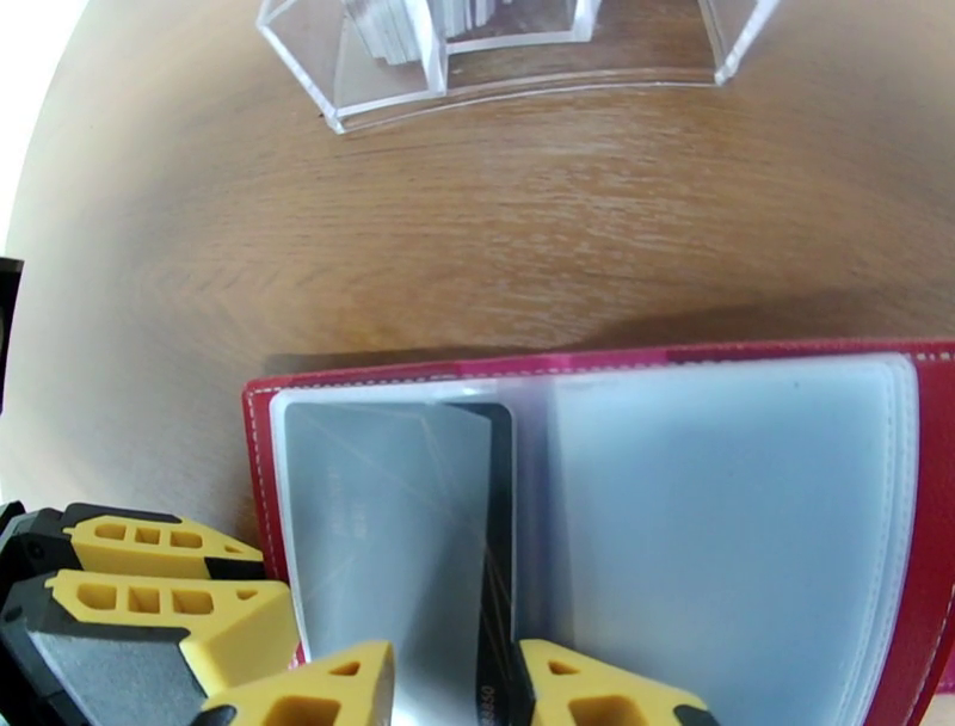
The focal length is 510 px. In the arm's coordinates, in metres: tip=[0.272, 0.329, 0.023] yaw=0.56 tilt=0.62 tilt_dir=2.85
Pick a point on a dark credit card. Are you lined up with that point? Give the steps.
Dark credit card: pixel (499, 539)
Going straight down, the gripper lands at: (484, 642)
Gap right in the image ≈ 0.003 m
Gap up in the image ≈ 0.023 m
Image right, in the arm's axes = (cos(yaw), sin(yaw)) = (cos(0.56), sin(0.56)) = (0.847, 0.531)
Image up, in the arm's axes = (-sin(yaw), cos(yaw)) = (-0.531, 0.847)
Move = gap right * image right + gap up * image up = 0.003 * (0.847, 0.531) + 0.023 * (-0.531, 0.847) = (-0.010, 0.021) m
New position = tip + move = (0.272, 0.329) + (-0.010, 0.021) = (0.262, 0.350) m
Length of the move = sqrt((-0.010)^2 + 0.021^2) = 0.023 m
Lined up (within 0.02 m)? 0.023 >= 0.02, so no
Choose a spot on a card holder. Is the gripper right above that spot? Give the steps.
Card holder: pixel (597, 360)
Going straight down, the gripper lands at: (484, 642)
Gap right in the image ≈ 0.019 m
Gap up in the image ≈ 0.054 m
Image right, in the arm's axes = (cos(yaw), sin(yaw)) = (cos(0.56), sin(0.56)) = (0.847, 0.531)
Image up, in the arm's axes = (-sin(yaw), cos(yaw)) = (-0.531, 0.847)
Move = gap right * image right + gap up * image up = 0.019 * (0.847, 0.531) + 0.054 * (-0.531, 0.847) = (-0.013, 0.056) m
New position = tip + move = (0.272, 0.329) + (-0.013, 0.056) = (0.259, 0.385) m
Length of the move = sqrt((-0.013)^2 + 0.056^2) = 0.057 m
Lined up (within 0.02 m)? 0.057 >= 0.02, so no
